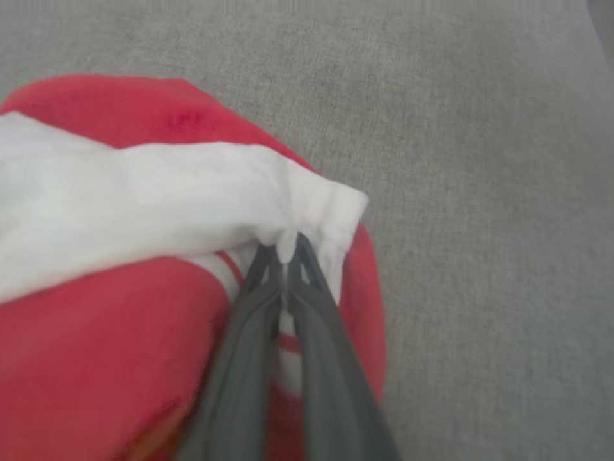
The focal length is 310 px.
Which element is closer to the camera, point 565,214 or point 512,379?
point 512,379

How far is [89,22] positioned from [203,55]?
73mm

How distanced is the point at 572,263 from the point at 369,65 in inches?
5.29

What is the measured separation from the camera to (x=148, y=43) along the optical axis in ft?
0.512

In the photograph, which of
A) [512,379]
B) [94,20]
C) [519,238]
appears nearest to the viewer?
[512,379]

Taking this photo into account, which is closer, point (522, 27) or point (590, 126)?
point (590, 126)

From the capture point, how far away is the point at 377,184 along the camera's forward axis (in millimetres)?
136

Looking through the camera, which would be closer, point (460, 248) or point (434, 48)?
point (460, 248)

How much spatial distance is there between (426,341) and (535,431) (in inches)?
1.94

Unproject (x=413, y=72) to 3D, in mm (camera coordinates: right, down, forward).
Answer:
(57, -85, 167)

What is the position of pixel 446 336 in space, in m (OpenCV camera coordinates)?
(0.051, 0.039, 0.117)

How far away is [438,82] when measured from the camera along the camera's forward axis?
0.166 m

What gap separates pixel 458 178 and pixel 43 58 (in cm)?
21.5

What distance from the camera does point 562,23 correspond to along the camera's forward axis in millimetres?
199

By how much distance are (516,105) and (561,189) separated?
0.168ft

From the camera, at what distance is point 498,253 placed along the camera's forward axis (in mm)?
134

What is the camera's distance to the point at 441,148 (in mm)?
150

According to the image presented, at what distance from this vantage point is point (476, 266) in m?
0.130

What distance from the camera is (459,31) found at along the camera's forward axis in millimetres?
187

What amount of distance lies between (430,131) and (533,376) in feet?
0.364

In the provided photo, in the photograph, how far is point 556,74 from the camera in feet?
0.593

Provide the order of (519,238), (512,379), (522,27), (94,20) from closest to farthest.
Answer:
(512,379), (519,238), (94,20), (522,27)

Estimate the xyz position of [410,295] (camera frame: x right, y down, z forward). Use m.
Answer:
(0.039, 0.024, 0.120)
